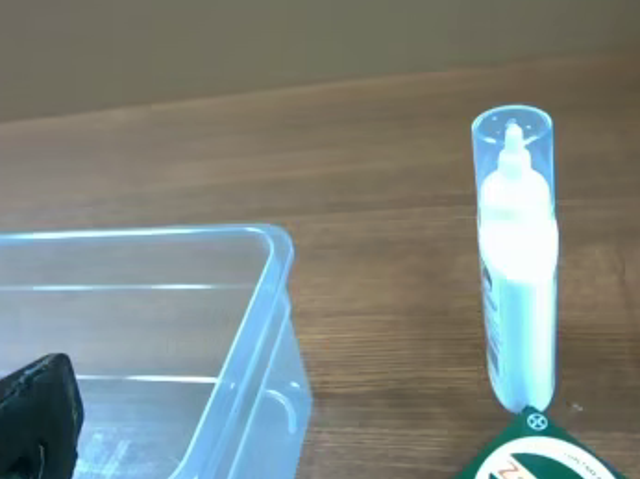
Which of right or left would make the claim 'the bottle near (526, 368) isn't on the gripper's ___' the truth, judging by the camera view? left
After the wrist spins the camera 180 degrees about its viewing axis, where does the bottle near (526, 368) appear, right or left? left
